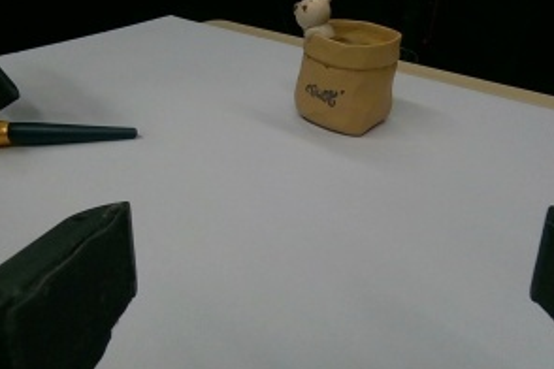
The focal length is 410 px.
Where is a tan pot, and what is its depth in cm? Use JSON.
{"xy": [349, 64], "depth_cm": 31.2}
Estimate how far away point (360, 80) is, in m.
0.319
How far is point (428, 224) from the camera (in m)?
0.253
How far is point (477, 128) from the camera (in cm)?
35.5
